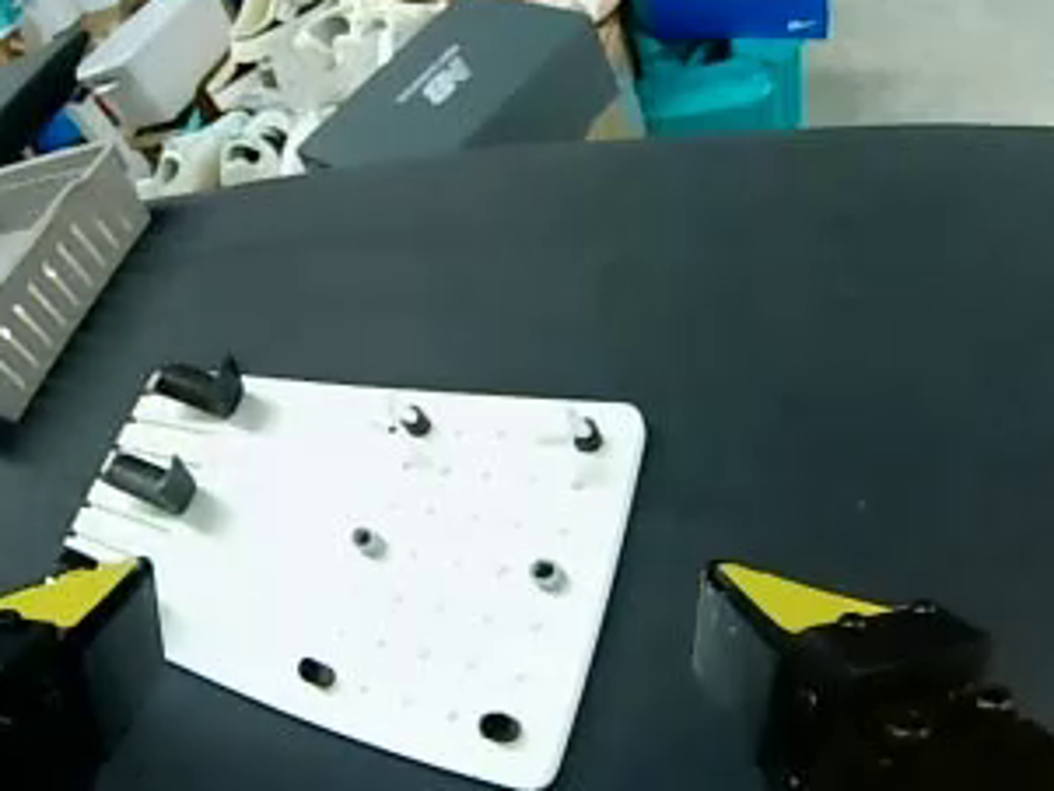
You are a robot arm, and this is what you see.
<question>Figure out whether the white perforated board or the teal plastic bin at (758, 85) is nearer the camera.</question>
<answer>the white perforated board</answer>
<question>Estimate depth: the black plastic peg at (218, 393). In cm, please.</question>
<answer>37.1cm</answer>
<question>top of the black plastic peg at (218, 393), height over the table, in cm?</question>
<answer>3.5cm</answer>
